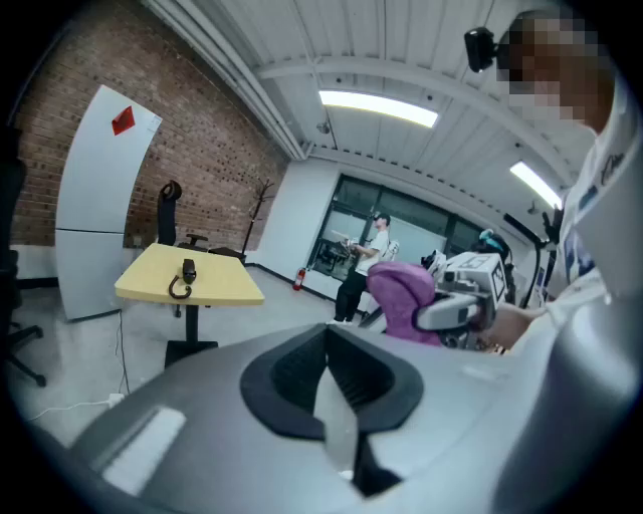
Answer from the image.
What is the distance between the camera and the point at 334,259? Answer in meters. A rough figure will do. around 2.96 m
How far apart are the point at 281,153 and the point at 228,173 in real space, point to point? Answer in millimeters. around 1291 mm
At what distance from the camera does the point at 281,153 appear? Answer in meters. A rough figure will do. around 2.60 m
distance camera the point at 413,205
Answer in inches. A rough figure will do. around 108 in
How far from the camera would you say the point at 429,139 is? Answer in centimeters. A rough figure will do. around 148 cm
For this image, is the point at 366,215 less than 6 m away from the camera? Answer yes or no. yes
